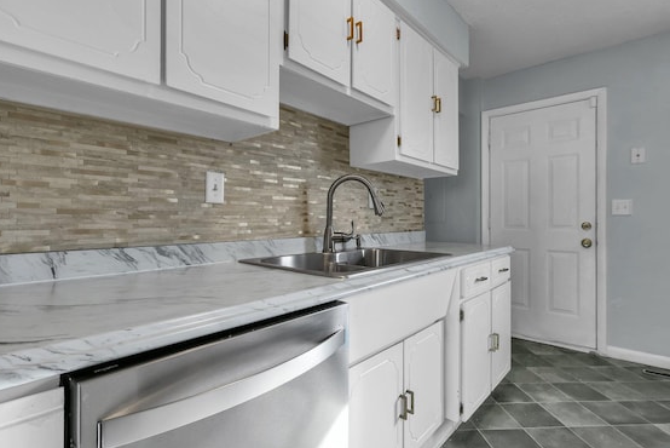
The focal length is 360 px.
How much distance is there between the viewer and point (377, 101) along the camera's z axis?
169 centimetres

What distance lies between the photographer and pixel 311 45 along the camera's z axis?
51.8 inches

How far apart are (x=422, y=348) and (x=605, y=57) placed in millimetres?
2756

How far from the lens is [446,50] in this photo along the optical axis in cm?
219

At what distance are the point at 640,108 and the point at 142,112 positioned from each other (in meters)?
3.21

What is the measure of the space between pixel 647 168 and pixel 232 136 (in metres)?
2.88

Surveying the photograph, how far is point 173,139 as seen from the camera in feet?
4.14

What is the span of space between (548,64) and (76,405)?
3.60 m

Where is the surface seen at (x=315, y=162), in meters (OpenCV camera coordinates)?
(-0.10, -0.32, 1.83)

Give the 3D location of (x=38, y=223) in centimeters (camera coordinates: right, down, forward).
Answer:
(-81, 0, 97)

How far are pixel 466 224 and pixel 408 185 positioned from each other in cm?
96

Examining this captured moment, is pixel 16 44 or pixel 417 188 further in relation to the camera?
pixel 417 188

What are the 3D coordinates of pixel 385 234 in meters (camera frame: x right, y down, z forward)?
(0.33, 0.07, 2.34)

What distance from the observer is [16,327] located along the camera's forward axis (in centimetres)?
57

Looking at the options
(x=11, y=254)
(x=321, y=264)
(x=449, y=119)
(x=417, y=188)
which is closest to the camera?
(x=11, y=254)

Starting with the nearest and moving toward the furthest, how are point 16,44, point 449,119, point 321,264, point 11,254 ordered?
point 16,44 < point 11,254 < point 321,264 < point 449,119

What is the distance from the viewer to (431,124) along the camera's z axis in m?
2.11

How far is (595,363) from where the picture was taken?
2590 millimetres

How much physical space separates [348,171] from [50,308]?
5.18 ft

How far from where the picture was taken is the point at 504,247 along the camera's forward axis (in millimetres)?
2197

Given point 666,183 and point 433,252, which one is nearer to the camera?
point 433,252

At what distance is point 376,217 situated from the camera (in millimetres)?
2288

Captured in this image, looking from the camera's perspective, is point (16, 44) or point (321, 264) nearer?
point (16, 44)
